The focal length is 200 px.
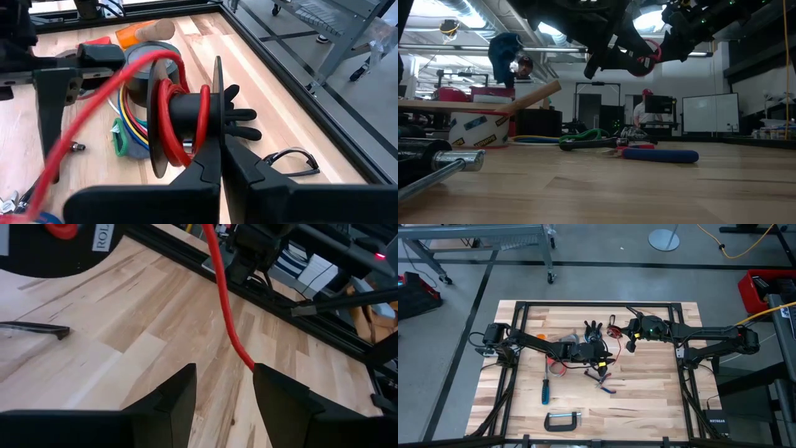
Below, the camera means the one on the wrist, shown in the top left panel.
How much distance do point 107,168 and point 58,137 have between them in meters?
0.166

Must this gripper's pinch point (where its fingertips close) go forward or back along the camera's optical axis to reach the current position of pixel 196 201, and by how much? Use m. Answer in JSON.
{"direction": "back", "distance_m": 0.075}

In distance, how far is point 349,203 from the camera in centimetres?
3.5

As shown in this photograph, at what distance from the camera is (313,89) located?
57.36 inches

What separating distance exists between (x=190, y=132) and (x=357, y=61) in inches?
91.14

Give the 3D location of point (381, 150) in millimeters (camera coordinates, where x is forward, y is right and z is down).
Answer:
(1257, 1144, 245)

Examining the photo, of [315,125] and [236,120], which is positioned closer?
[236,120]

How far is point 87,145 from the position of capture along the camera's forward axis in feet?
1.045

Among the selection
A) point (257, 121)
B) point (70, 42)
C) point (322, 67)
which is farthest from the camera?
point (322, 67)

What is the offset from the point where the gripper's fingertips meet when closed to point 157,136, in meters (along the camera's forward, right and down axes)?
(0.002, -0.033, -0.005)

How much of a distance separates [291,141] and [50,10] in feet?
2.267

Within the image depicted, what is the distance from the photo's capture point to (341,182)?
0.995ft

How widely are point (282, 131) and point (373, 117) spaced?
1530 mm

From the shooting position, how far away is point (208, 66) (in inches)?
18.00

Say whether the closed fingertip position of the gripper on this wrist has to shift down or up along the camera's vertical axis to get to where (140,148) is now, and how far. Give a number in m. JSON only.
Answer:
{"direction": "down", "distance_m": 0.039}

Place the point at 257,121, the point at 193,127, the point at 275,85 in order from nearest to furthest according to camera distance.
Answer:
1. the point at 193,127
2. the point at 257,121
3. the point at 275,85

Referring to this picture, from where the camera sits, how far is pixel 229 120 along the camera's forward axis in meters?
0.333

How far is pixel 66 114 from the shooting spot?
0.353 metres

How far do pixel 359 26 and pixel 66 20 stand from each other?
131.8cm

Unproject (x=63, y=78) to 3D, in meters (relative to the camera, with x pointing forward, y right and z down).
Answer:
(0.146, -0.098, -0.024)

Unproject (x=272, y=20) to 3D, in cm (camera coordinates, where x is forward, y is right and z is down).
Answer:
(226.0, 82.7, -101.4)

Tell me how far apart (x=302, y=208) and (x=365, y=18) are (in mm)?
1368

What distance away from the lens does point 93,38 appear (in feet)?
1.646

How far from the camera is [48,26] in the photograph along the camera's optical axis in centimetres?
49.8

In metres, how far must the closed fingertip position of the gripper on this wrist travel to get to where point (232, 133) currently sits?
0.216

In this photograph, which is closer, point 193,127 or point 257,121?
point 193,127

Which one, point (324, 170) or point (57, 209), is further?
point (324, 170)
